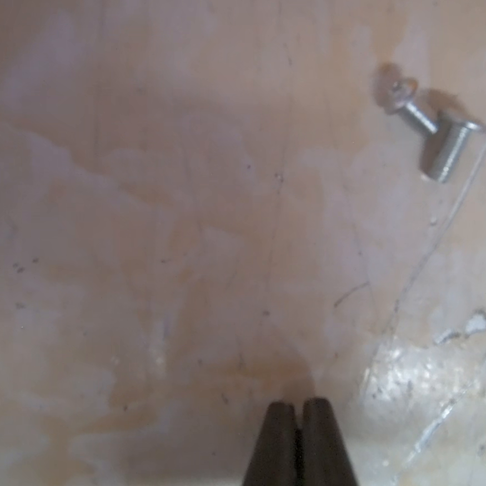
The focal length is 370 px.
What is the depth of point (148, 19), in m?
0.084
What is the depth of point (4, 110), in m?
0.085
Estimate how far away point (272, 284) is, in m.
0.095
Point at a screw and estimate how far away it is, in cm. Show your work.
Position in the image: (405, 87)
Endpoints: (395, 82), (418, 131)
Span in pixels = √((418 − 395)² + (131 − 82)²) = 54 px
True span ≈ 1.2 cm
Distance = focal length × true span ÷ span in pixels = 370 × 1.2 ÷ 54 = 8.2 cm
